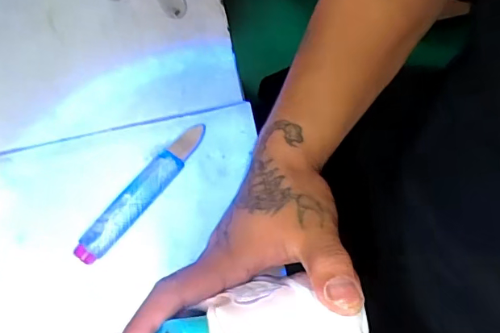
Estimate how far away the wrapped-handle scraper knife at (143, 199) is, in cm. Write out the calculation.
Opposite edges: (203, 124), (79, 260)
Physical span parallel to the image plane ≈ 17.2 cm
Apparent span = √((203 - 79)² + (260 - 124)²) = 184 px
Focal length ≈ 470 px
Depth = focal length × physical span / apparent span = 470 × 17.2 / 184 = 43.9 cm
